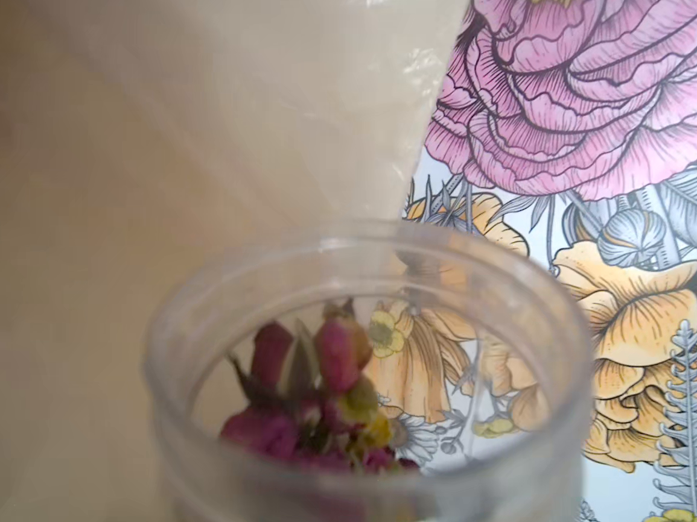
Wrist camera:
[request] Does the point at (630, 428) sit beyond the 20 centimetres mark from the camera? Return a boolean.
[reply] True
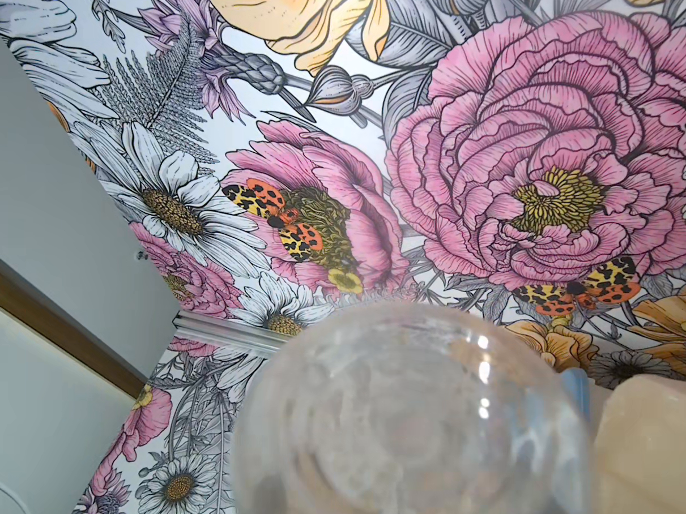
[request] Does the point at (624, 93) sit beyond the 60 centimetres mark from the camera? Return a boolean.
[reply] False
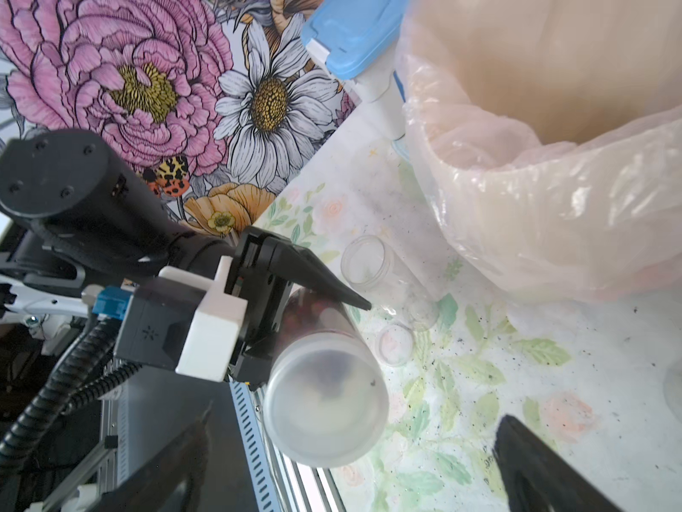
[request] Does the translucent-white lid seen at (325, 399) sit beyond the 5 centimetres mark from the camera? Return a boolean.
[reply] True
